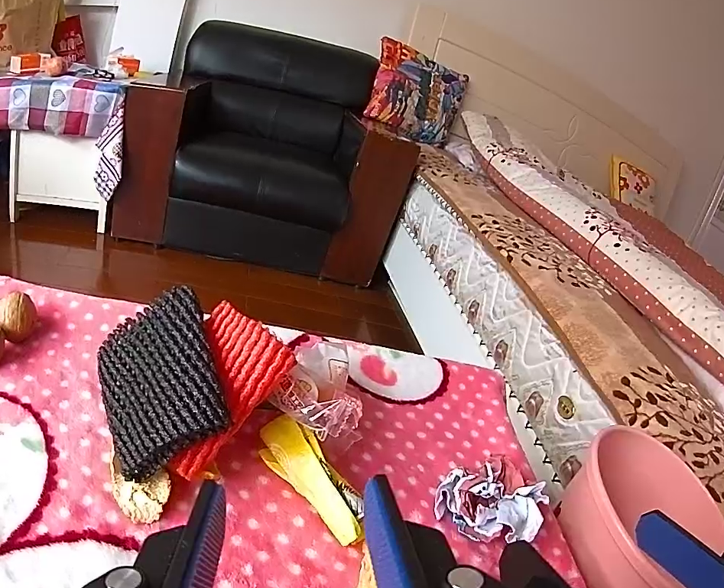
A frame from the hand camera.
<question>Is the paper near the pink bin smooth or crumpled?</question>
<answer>The paper is crumpled.</answer>
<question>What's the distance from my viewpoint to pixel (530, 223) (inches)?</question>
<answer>48.8 inches</answer>
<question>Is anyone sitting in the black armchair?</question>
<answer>No, the armchair is empty.</answer>
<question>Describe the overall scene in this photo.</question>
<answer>A gripper reaches over a pink polka-dot blanket scattered with knitted cloths, wrappers and crumpled paper, with a pink bin at the right. Behind it, a black armchair with wooden sides stands on a shiny wooden floor. A bed with patterned bedding runs along the right side, and a small table with a checkered cloth is at the upper left.</answer>
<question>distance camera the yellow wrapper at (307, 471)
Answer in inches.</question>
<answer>10.6 inches</answer>
